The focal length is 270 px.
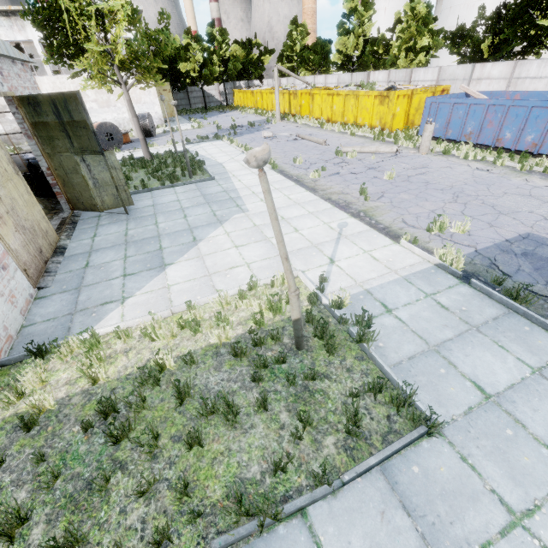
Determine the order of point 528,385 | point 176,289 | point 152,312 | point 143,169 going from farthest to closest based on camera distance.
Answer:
1. point 143,169
2. point 176,289
3. point 152,312
4. point 528,385

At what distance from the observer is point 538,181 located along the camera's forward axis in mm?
10344

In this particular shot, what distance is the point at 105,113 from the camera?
28812 millimetres

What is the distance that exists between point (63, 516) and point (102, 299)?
4193 mm

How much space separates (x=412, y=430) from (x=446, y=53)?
6793cm

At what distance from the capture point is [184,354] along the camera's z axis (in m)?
4.46

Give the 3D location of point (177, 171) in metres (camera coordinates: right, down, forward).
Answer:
(-5.36, -5.69, 15.24)

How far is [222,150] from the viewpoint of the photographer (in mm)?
19188

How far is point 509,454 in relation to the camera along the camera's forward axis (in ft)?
10.9

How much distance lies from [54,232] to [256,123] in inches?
1013

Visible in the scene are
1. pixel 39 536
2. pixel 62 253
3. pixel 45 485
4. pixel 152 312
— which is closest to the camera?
pixel 39 536

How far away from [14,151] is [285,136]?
23.3 meters

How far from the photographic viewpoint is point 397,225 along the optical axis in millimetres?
8320

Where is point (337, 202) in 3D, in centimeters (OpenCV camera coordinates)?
(235, -264, 1011)

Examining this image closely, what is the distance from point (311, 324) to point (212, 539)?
10.8 ft

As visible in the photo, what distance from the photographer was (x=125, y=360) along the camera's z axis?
4852 millimetres

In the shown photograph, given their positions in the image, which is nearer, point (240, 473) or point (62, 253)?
point (240, 473)

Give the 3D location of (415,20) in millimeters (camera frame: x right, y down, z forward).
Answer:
(12695, -22744, 24547)

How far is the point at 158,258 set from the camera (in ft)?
25.2

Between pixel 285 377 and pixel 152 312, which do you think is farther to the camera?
pixel 152 312

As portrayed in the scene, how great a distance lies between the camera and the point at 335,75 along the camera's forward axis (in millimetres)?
33906

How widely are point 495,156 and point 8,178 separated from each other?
19.2 m
